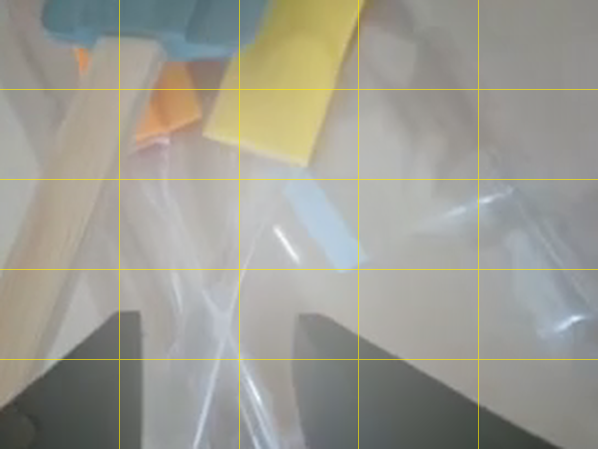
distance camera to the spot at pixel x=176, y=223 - 0.210m.
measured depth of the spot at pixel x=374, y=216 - 0.200m.
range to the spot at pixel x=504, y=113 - 0.196m.
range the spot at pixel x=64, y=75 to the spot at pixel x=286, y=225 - 0.087m.
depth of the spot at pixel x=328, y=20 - 0.198m.
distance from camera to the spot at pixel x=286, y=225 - 0.204m.
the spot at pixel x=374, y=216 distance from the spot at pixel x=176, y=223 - 0.057m.
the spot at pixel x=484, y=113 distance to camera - 0.197m.
